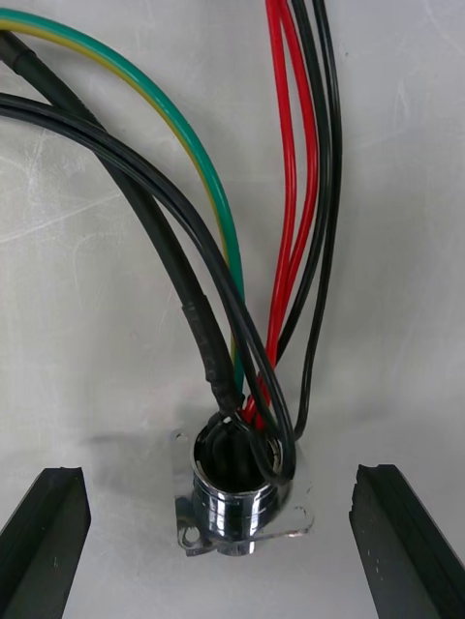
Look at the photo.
(1) How far from the camera would you say the spot at <449, 30> is?
[A] 4 centimetres
[B] 1 centimetre
[C] 8 centimetres
[D] 2 centimetres
Solution: [C]
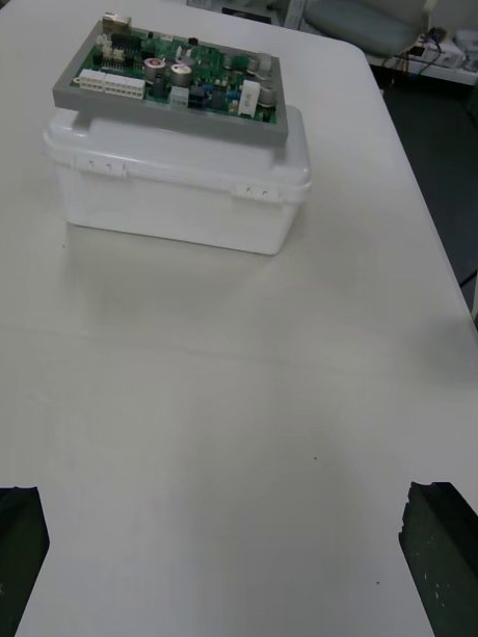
(2) How far from the camera would you say the spot at <68, 362> is?
[A] 5 centimetres
[B] 18 centimetres
[C] 34 centimetres
[D] 9 centimetres
Solution: [C]
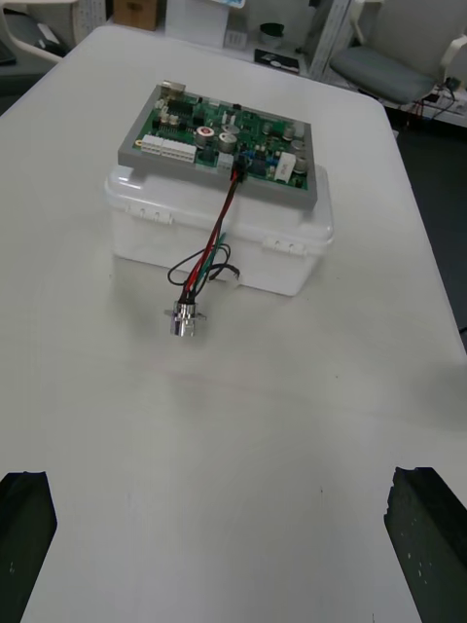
(3) How far from the camera would you say the spot at <388, 447> is?
[A] 20 centimetres
[B] 38 centimetres
[C] 72 centimetres
[D] 135 centimetres
Solution: [B]
